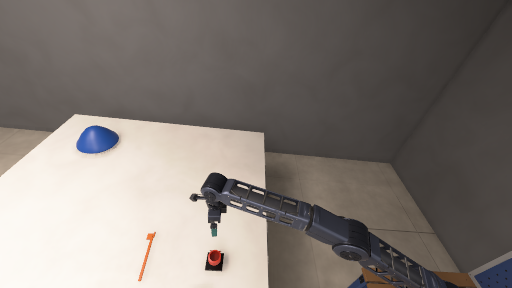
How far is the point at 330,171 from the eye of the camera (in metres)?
2.869

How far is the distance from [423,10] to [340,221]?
2.210 meters

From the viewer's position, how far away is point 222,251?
4.004ft

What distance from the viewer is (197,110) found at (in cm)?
259.4

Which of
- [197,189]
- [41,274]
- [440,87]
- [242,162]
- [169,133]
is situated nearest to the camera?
[41,274]

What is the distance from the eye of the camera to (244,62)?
7.286 feet

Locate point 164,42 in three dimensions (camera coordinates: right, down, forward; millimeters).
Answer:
(-887, -983, 2104)

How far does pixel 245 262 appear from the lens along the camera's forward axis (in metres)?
1.190

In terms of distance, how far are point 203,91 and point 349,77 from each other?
1.593 meters

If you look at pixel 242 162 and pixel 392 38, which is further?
pixel 392 38

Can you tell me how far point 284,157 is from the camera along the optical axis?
2973 mm

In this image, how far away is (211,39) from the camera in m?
2.082

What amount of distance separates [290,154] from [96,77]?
2.464 meters

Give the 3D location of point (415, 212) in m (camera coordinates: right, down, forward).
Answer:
(1.848, 0.793, 2.516)

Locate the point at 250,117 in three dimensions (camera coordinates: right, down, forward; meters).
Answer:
(-0.067, -0.323, 2.651)

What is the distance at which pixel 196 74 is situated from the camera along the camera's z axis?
7.571ft

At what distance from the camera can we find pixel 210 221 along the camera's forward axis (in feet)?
2.665

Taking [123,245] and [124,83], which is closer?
[123,245]

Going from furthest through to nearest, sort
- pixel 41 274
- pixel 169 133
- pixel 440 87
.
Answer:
pixel 440 87
pixel 169 133
pixel 41 274

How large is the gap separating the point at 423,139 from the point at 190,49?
2828 mm

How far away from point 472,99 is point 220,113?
2559 millimetres

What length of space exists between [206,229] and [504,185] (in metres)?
2.371

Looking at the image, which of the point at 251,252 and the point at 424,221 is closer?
the point at 251,252
